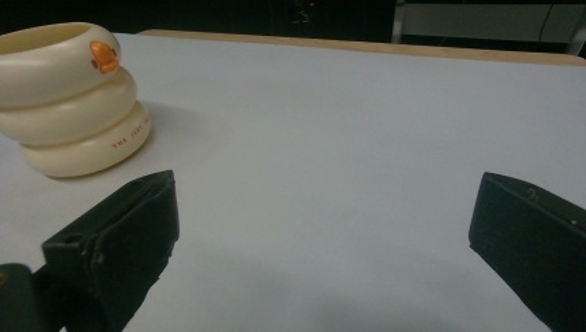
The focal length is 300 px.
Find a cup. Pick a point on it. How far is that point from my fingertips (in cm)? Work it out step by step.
Where the fingertips would meet: at (316, 189), depth ~ 11.2 cm
Cup: at (76, 119), depth ~ 21.4 cm
Ahead = object depth - fingertip depth = 21.4 - 11.2 = 10.2 cm
Right of the fingertips ~ -16.4 cm
Down from the fingertips ~ -4.2 cm
Distance = sqrt(ahead**2 + right**2 + down**2) = sqrt(10.2**2 + (-16.4)**2 + (-4.2)**2) = 19.8 cm
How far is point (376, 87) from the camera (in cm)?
32.5
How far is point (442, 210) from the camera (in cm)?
19.0
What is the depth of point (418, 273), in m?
0.159
